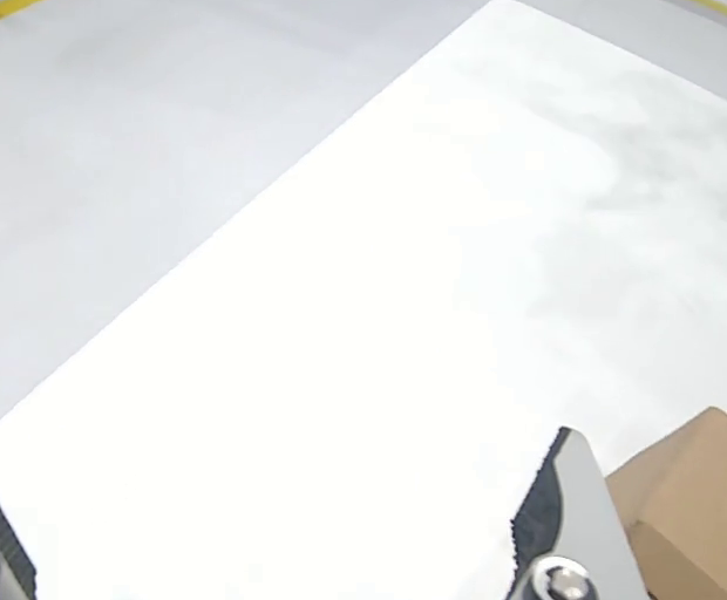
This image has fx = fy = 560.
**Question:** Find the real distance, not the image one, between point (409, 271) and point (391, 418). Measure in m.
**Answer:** 0.119 meters

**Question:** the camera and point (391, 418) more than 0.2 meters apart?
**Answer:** yes

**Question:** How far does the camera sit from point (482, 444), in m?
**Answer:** 0.320 meters

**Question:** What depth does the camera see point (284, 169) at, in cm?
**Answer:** 145.4 centimeters

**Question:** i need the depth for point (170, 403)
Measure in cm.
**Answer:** 28.6 centimeters

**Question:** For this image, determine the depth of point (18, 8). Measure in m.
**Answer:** 1.753 meters

